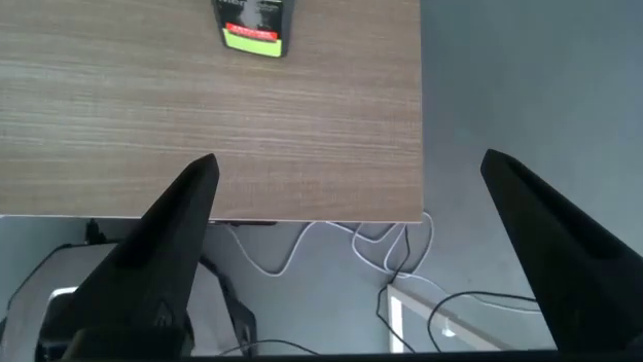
Q: What is the distance between the camera and the point at (136, 308), in centimetres?
A: 7 centimeters
Q: What depth does the camera see the point at (278, 213) at, in centimetres?
A: 33 centimeters
Q: What distance is there between the point at (509, 92) and the point at (501, 19), in centimetres?
A: 29 centimeters
Q: The point at (509, 92) is less than 80 centimeters from camera, true?
A: no
Q: What depth does the camera see the point at (570, 173) at, in centimetres?
A: 129 centimeters
Q: the point at (307, 236) or the point at (555, 21) nearer to camera
A: the point at (307, 236)
Q: So how far away from us is the point at (501, 19) in this picture, in centimetres?
A: 129 centimeters
